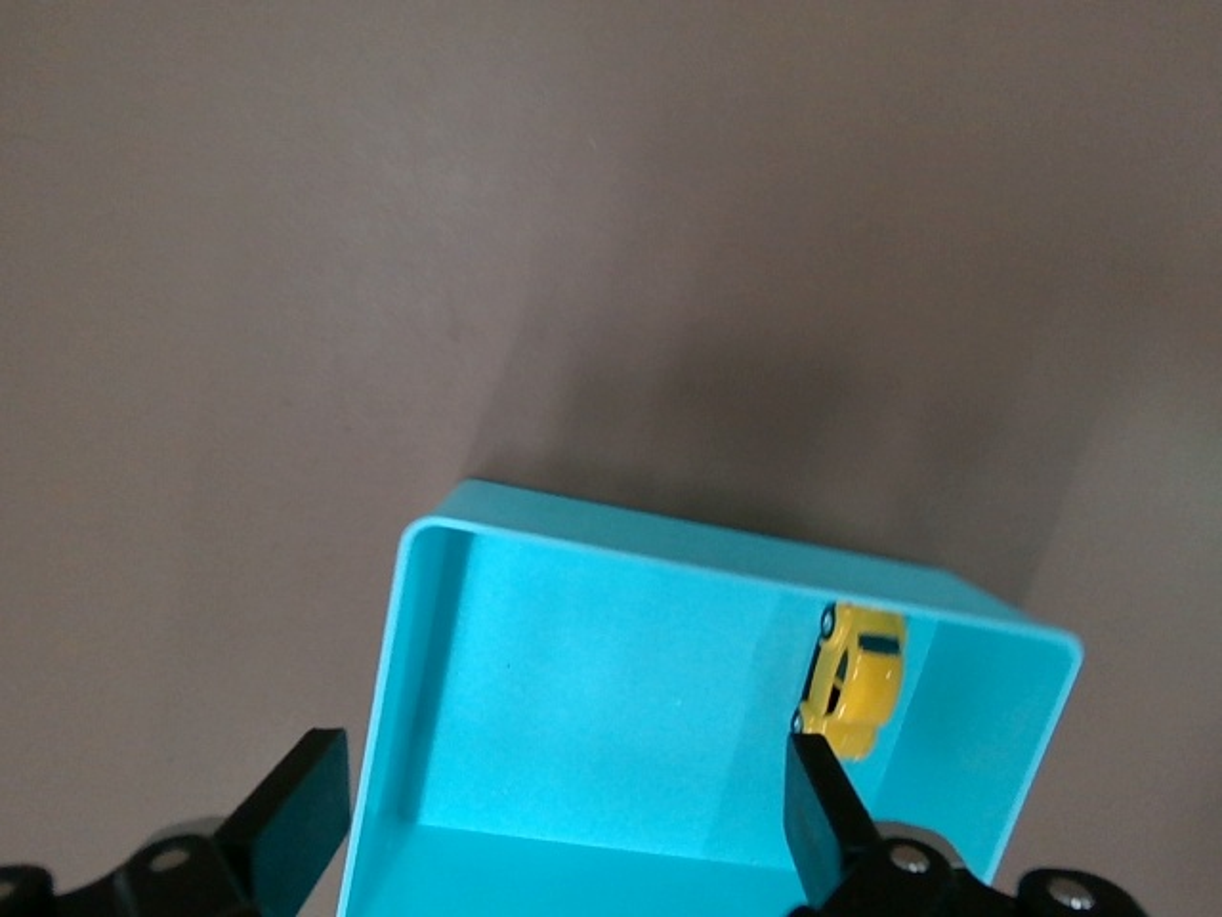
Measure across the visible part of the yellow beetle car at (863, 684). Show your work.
Physical size ≈ 4.9 cm
Edges: (809, 669), (897, 694)
Size in the image = √((897 - 809)² + (694 - 669)²) = 91 px
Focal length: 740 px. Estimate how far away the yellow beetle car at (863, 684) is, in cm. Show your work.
Depth = focal length · physical size / size in the image = 740 · 4.9 / 91 = 39.8 cm
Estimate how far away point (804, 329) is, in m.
0.399
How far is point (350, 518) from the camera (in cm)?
40.2
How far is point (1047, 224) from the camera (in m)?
0.397
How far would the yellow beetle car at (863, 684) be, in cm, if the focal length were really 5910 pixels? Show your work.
Depth = focal length · physical size / size in the image = 5910 · 4.9 / 91 = 318.2 cm
